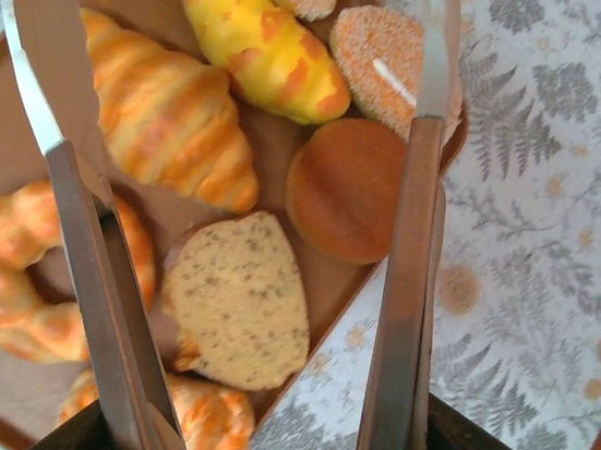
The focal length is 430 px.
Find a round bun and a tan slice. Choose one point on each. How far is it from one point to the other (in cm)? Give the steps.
Round bun: pixel (345, 174), depth ≈ 25.4 cm
Tan slice: pixel (233, 293), depth ≈ 26.2 cm
Offset across the image ≈ 9.8 cm
Depth offset = 26.2 − 25.4 = 0.8 cm
Distance = √(offset across the image² + depth offset²) = √(9.8² + 0.8²) = 9.8 cm
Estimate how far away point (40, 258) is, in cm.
24.4
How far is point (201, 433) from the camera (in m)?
0.238
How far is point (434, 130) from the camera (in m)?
0.095
